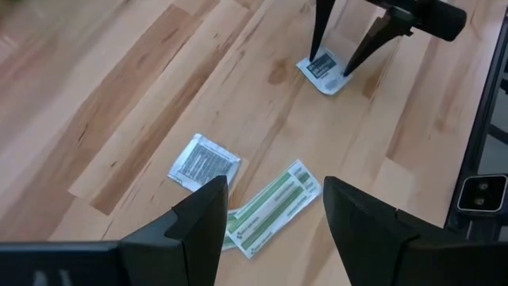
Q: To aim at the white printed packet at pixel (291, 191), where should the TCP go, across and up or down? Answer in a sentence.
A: Slide 1.1 in to the right and 3.2 in down.
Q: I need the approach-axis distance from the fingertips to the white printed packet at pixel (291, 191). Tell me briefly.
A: 5.5 in or so.
